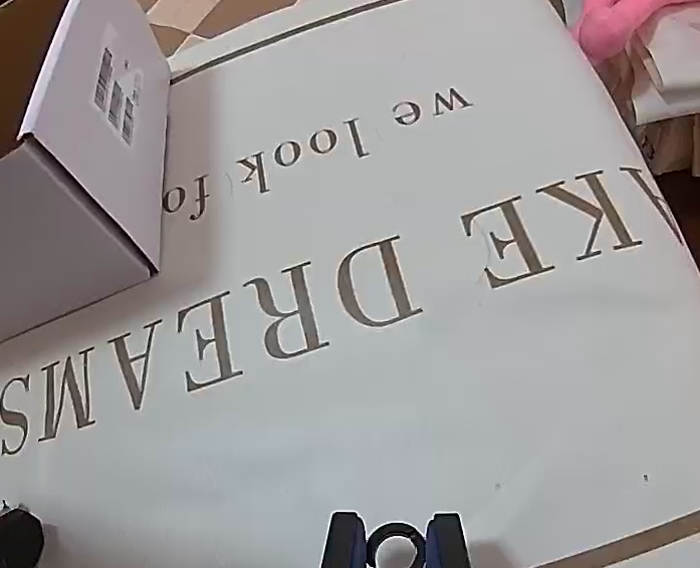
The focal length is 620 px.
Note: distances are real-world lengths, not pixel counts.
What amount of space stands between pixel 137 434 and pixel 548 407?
0.117 m

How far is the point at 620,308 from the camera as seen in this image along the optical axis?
151mm

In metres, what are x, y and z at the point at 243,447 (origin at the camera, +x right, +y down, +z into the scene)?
(-0.029, 0.043, 0.161)

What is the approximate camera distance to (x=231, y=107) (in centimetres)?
23.7

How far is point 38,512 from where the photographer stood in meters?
0.169

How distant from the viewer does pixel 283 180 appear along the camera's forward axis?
20.7 cm

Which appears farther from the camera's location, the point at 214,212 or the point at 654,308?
the point at 214,212

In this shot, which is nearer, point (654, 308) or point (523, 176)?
point (654, 308)

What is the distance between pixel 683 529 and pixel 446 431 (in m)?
0.063

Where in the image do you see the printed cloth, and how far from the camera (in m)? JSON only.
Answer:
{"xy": [500, 395], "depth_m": 0.148}

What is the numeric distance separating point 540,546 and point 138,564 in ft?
0.352

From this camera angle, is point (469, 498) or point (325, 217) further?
point (325, 217)

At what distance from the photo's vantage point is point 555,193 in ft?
0.572

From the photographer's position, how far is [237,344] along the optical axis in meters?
0.178

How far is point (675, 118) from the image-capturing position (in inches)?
20.76

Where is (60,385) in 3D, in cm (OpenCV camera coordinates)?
(-9.8, 3.1, 19.1)

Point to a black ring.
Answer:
(397, 558)

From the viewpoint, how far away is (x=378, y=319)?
169mm

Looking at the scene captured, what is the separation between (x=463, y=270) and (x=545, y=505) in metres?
0.068
